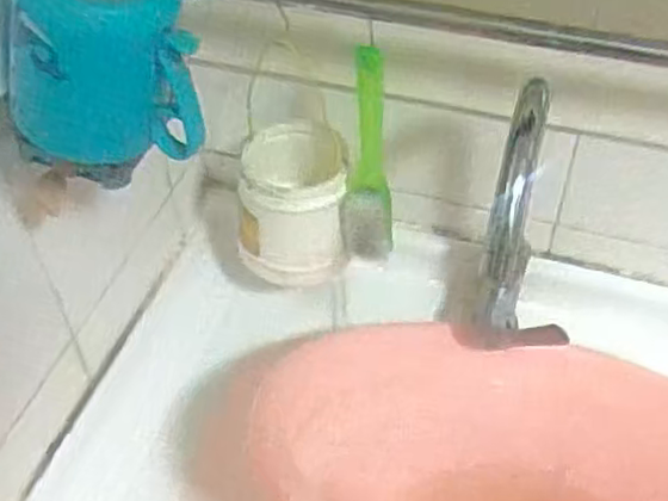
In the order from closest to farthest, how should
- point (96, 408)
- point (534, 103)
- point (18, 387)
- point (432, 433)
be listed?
1. point (534, 103)
2. point (18, 387)
3. point (96, 408)
4. point (432, 433)

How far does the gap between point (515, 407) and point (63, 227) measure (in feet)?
1.551

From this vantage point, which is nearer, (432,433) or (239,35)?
(239,35)

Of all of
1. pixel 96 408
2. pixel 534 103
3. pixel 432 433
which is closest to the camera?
pixel 534 103

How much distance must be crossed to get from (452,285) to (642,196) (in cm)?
21.7

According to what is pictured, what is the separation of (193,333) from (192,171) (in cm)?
19.0

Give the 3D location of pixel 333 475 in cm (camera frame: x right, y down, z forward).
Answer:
(-0.1, 23.3, 85.4)

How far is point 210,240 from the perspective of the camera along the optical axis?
92.2 centimetres

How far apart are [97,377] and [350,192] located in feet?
0.973

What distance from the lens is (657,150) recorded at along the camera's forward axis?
75.8 centimetres

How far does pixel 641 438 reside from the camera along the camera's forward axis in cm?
77.6

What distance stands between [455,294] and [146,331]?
0.324m

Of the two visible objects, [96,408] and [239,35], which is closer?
[239,35]

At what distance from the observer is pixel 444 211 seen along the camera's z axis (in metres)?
0.873

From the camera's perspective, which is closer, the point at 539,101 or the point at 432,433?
the point at 539,101

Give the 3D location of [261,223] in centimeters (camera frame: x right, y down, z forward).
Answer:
(-6.9, -2.6, 79.7)

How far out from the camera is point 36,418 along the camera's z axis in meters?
0.714

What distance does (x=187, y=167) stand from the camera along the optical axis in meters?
0.924

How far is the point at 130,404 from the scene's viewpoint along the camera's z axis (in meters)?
0.809

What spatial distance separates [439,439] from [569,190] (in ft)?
0.950

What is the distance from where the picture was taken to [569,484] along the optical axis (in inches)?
32.45

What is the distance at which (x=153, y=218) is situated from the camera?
861mm

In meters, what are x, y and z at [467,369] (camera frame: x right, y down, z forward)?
(0.138, 0.123, 0.846)
